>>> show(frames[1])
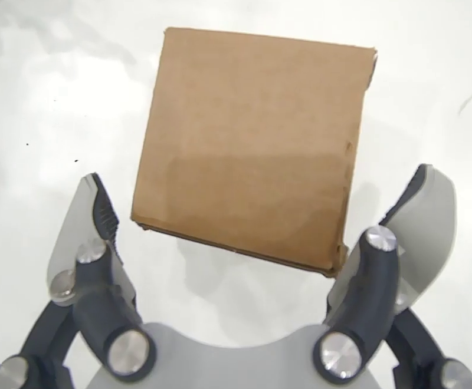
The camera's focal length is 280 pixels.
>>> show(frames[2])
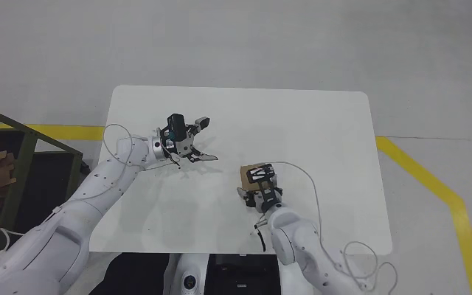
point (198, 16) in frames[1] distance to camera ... 179 mm
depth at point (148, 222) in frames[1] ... 108 mm
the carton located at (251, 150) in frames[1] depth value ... 100 mm
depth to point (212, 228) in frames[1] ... 105 mm
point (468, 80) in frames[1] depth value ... 154 mm
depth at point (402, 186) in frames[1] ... 168 mm
